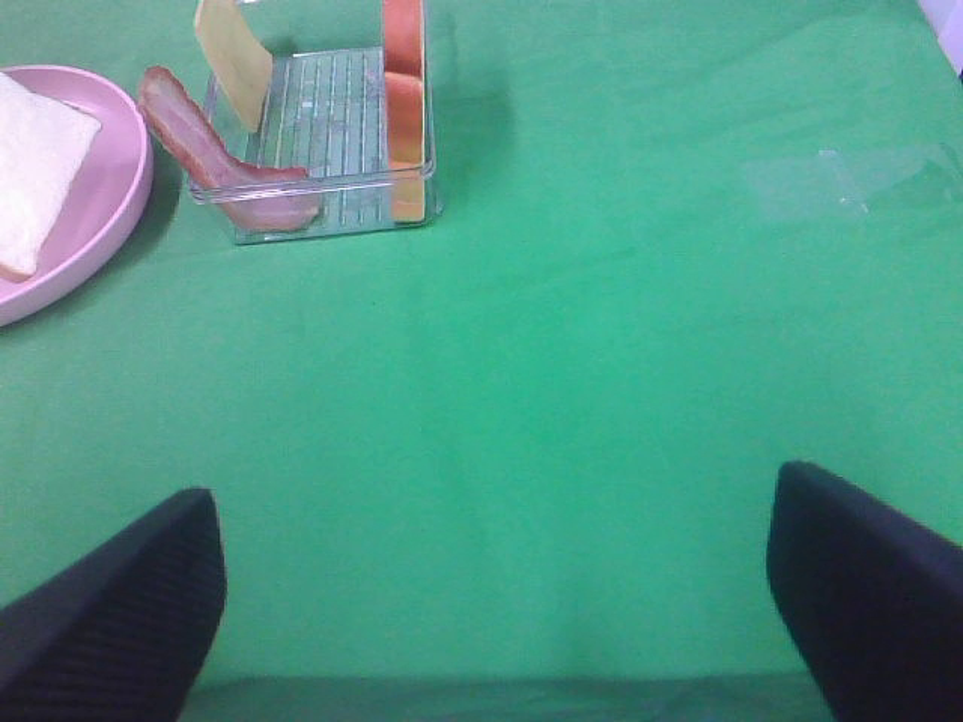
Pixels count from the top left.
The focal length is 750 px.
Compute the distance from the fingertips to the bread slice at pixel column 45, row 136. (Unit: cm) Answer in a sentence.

From the end effector fingertips to the bread slice at pixel column 45, row 136 it is 45.0 cm.

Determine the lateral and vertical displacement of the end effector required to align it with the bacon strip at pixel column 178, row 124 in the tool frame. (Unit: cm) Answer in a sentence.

Pointing the fingers straight at the bacon strip at pixel column 178, row 124 calls for a shift of 14.9 cm left and 3.4 cm up.

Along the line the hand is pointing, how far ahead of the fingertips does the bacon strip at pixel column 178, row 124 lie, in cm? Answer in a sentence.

Depth-wise, along the approach, the bacon strip at pixel column 178, row 124 lies in front of the fingers by 30.4 cm.

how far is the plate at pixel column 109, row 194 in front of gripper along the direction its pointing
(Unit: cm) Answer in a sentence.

Ignoring sideways offset, the plate is ahead of the fingertips along the tool axis by 35.9 cm.

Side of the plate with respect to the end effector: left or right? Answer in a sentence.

The plate is positioned to the gripper's left.

